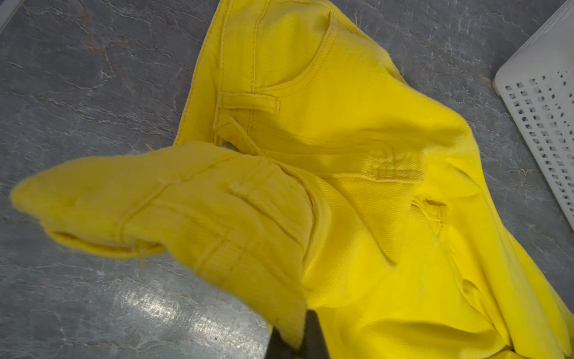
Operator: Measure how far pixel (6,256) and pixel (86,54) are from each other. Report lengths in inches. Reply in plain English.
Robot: The 3D distance between pixel (6,256) and pixel (86,54) comes to 6.2 inches.
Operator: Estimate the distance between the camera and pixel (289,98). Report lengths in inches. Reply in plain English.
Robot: From where the picture was taken, pixel (289,98) is about 8.7 inches away.
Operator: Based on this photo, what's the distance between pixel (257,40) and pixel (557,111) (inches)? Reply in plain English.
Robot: The actual distance between pixel (257,40) and pixel (557,111) is close to 12.5 inches.
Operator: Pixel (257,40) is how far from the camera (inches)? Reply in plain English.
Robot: The z-distance from the camera to pixel (257,40) is 8.7 inches.
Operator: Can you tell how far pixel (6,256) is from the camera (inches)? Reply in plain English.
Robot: The z-distance from the camera to pixel (6,256) is 7.3 inches.
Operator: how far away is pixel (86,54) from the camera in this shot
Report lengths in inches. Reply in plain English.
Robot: The z-distance from the camera to pixel (86,54) is 8.1 inches.
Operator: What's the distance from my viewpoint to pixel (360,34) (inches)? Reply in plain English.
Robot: As far as I can tell, pixel (360,34) is 10.2 inches from the camera.
